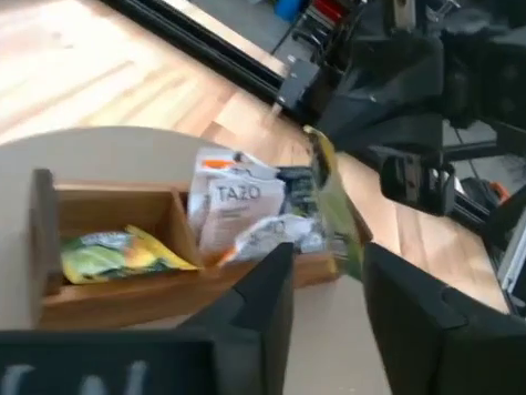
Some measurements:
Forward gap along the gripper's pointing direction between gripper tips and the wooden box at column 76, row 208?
About 4.2 inches, forward only.
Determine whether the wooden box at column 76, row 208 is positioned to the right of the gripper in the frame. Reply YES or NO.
NO.
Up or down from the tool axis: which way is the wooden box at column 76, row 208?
Shift down.
